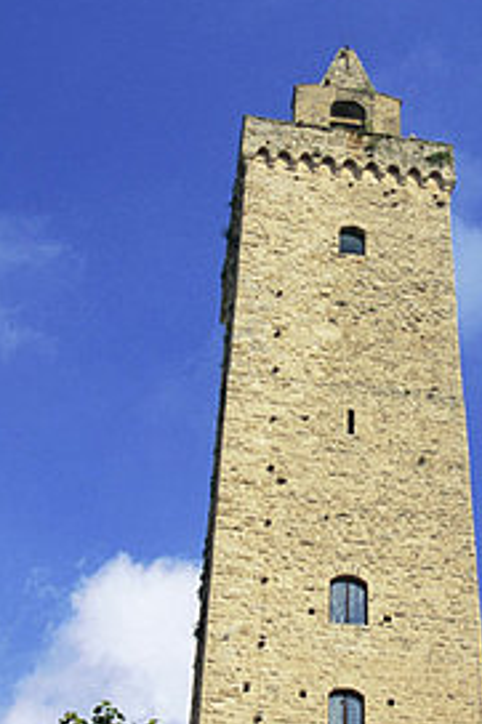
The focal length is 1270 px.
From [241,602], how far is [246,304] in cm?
710

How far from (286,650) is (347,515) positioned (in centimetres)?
325

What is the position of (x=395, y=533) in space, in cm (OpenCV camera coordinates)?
(308, 342, 2507)

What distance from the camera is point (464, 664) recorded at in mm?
23506

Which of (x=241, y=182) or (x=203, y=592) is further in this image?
(x=241, y=182)

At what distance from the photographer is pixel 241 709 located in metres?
22.2

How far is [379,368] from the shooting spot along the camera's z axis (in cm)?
2745

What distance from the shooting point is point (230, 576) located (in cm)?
2379

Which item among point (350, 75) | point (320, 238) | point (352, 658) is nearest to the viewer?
point (352, 658)

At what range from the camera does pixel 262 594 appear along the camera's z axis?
2369 centimetres

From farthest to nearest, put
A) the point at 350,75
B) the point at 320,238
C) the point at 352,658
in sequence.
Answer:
the point at 350,75
the point at 320,238
the point at 352,658

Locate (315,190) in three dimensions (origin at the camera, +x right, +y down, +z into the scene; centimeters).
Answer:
(182, -415, 3070)

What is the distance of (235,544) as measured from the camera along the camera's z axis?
79.5ft

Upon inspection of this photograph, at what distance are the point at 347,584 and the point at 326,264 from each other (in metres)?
8.10

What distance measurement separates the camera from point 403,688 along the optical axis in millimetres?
23030

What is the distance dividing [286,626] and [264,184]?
11.6 meters

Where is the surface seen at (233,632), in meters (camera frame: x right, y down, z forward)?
(-0.13, 4.91, 23.10)

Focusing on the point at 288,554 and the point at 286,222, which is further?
the point at 286,222

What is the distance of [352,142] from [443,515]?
1077 centimetres

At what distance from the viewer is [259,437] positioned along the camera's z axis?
25.8m

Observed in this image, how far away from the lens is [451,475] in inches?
1029

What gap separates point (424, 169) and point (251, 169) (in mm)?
4457
